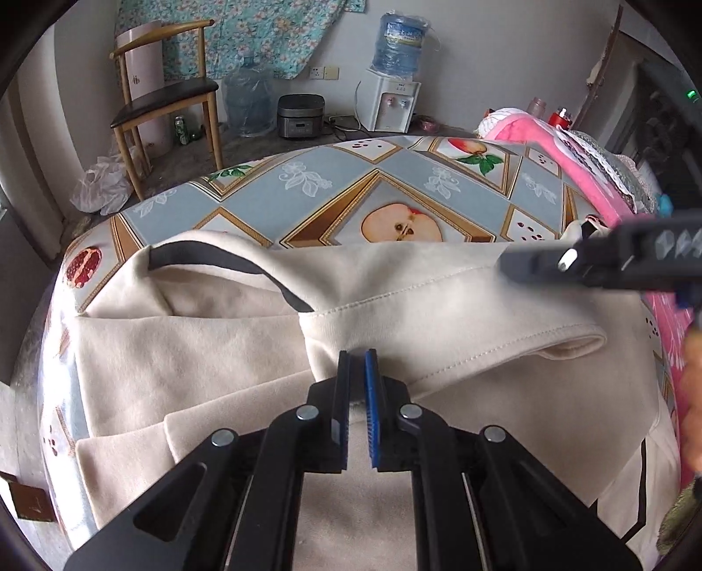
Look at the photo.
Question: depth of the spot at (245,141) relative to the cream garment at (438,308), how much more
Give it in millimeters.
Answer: ~1007 mm

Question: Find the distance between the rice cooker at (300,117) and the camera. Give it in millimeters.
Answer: ~1050 mm

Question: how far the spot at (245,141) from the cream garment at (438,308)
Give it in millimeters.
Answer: ~1406 mm

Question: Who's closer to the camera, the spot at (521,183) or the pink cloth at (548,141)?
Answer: the spot at (521,183)

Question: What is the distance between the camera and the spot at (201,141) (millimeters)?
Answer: ~1131 mm

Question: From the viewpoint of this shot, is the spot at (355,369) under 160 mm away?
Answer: yes

